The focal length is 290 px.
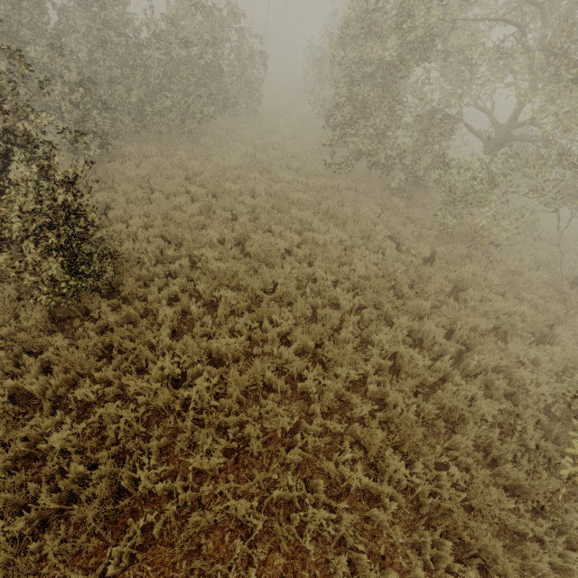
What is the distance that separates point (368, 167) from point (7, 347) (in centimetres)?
1212

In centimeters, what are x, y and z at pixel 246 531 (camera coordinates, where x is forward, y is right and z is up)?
(386, -57, -324)

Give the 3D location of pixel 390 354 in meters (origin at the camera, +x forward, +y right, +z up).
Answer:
(5.89, 2.07, -1.34)

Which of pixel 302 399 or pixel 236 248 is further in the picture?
pixel 236 248

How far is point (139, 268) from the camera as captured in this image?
7.21m

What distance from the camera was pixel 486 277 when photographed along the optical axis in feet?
26.4

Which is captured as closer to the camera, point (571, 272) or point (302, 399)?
point (302, 399)

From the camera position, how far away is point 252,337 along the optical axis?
6.03 metres

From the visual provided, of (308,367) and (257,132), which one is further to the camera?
(257,132)

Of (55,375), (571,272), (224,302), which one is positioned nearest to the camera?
(55,375)

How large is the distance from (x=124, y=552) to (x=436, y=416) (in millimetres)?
5124

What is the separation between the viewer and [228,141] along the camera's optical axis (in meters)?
13.7

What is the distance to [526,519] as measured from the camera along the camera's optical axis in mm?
3861

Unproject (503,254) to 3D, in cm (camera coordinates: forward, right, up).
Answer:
(859, 637, 103)

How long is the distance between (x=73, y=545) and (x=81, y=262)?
3.80 m

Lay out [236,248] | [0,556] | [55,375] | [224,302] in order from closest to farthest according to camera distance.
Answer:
[0,556] → [55,375] → [224,302] → [236,248]

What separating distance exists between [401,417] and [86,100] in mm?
11672

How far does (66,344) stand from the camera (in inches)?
194

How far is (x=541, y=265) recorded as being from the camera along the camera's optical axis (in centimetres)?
904

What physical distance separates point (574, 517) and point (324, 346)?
4.25 m

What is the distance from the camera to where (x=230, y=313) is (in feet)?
21.4

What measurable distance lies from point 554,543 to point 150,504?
5632 mm

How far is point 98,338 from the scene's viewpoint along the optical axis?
17.5ft
